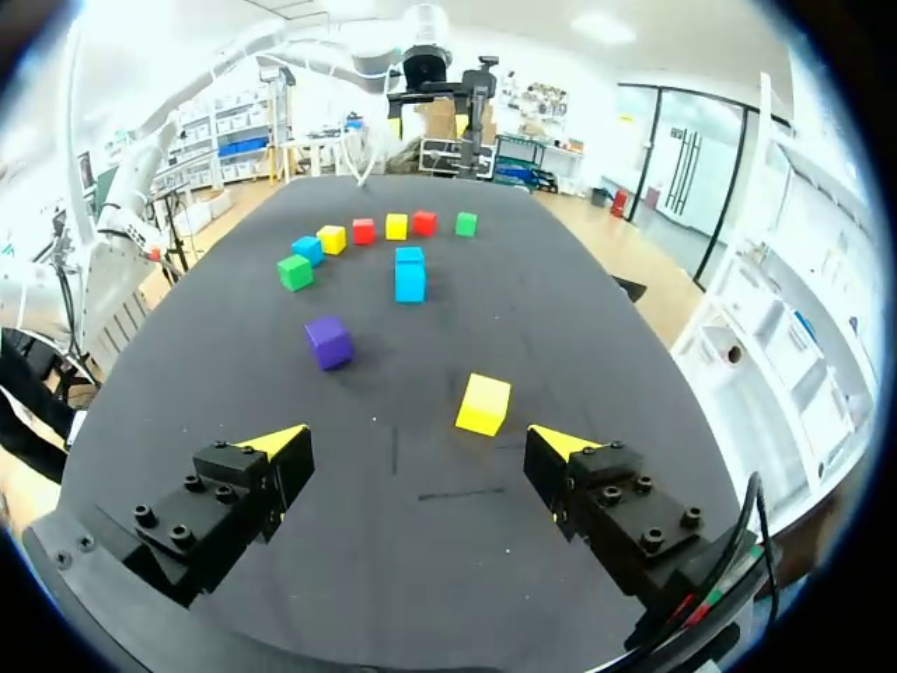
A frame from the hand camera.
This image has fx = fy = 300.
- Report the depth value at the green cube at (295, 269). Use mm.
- Roughly 302 millimeters from the viewpoint.
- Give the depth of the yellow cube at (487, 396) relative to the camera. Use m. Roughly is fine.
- The yellow cube at (487, 396) sits about 0.19 meters away.
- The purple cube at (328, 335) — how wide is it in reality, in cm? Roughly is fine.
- Probably around 3 centimeters.
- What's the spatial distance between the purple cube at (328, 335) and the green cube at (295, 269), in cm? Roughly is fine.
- Close to 13 centimeters.
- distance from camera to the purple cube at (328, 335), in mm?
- Depth: 225 millimeters.
